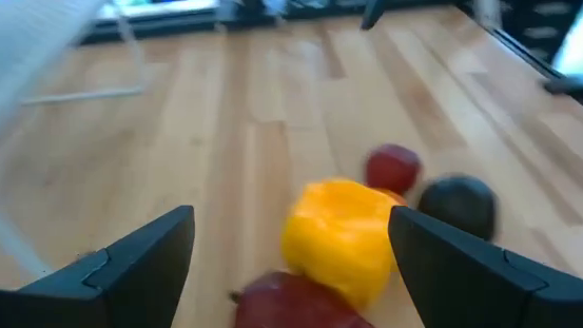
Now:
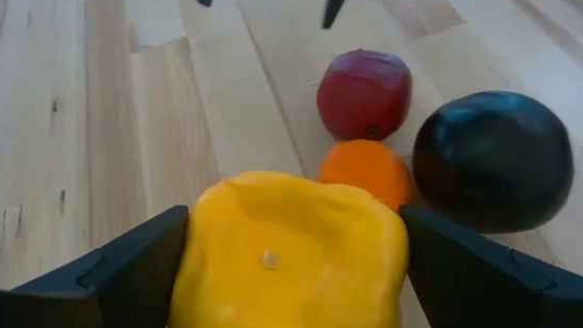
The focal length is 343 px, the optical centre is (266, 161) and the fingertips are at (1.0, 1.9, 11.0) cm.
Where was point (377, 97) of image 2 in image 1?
[399, 169]
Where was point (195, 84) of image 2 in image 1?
[286, 148]
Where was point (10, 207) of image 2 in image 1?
[160, 191]
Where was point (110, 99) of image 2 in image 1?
[231, 145]
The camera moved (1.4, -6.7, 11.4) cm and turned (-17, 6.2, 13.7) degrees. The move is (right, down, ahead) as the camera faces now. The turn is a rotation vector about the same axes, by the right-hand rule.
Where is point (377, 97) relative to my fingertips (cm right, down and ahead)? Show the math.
Same point in image 1: (399, 169)
Lens distortion: small
Without the rotation = (399, 169) rotated by (17, -6.2, -13.7) degrees = (349, 39)
Shift in y = 39 - 97 = -58 px
Pixels from centre = 39 - 161 = -122 px
Depth = (focal length * move down - pixels from centre * move ahead) / shift = (343 * (-6.7) - (-122) * 11.4) / (-58) = (-2298.1 - (-1390.8)) / (-58) = -907.3 / (-58) = 15.6 cm
Right of the camera = (x - centre x) * depth / focal length = (377 - 266) * 15.6 / 343 = 5.0 cm
Down from the camera = (y - centre y) * depth / focal length = (97 - 161) * 15.6 / 343 = -2.9 cm
From the fingertips = (right, down, depth) - fingertips = (5.0, -2.9, 15.6) - (1.0, 1.9, 11.0) = (4.0, -4.8, 4.6) cm
Between the fingers? no
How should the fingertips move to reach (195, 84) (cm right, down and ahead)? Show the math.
Same point in image 1: (286, 148)
Lens distortion: small
Without the rotation = (286, 148) rotated by (17, -6.2, -13.7) degrees = (232, 43)
Shift in y = 43 - 84 = -41 px
Pixels from centre = 43 - 161 = -118 px
Depth = (focal length * move down - pixels from centre * move ahead) / shift = (343 * (-6.7) - (-118) * 11.4) / (-41) = (-2298.1 - (-1345.2)) / (-41) = -952.9 / (-41) = 23.2 cm
Right of the camera = (x - centre x) * depth / focal length = (195 - 266) * 23.2 / 343 = -4.8 cm
Down from the camera = (y - centre y) * depth / focal length = (84 - 161) * 23.2 / 343 = -5.2 cm
From the fingertips = (right, down, depth) - fingertips = (-4.8, -5.2, 23.2) - (1.0, 1.9, 11.0) = (-5.8, -7.1, 12.2) cm
Between the fingers? no
